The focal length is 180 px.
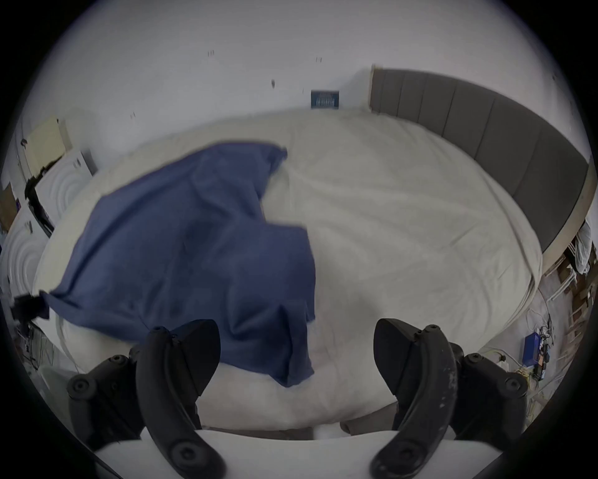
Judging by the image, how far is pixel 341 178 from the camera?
29.6 cm

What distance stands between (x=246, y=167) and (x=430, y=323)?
1.153ft

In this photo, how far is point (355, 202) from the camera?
10.12 inches

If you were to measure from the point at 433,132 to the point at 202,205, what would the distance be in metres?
0.73

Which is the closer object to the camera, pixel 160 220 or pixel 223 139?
pixel 160 220

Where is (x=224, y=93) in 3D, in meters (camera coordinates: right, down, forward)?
(-0.435, -0.856, 0.737)

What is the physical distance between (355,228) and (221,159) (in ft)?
0.94

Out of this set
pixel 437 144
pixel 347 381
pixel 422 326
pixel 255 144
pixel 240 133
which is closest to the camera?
pixel 347 381

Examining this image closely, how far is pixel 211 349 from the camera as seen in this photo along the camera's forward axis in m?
0.07

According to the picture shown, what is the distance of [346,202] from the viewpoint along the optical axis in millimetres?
258

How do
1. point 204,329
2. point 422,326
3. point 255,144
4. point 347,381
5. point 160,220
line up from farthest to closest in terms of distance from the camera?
point 255,144 → point 160,220 → point 422,326 → point 347,381 → point 204,329

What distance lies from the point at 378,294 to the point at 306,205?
15.5 cm

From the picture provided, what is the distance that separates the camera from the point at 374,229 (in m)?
0.22

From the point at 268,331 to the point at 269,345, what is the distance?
0.043ft

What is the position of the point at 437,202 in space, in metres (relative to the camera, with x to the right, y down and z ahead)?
(0.251, -0.068, 0.253)

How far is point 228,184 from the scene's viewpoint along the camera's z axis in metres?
0.26

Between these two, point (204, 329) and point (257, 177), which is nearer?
point (204, 329)

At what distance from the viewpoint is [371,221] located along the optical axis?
9.16 inches

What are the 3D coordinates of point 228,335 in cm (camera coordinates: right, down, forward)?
(-6.5, 8.7, 13.8)

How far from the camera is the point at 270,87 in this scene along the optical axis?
770 mm

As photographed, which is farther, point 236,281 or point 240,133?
point 240,133

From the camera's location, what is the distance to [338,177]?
11.76 inches

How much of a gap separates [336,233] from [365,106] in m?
1.06
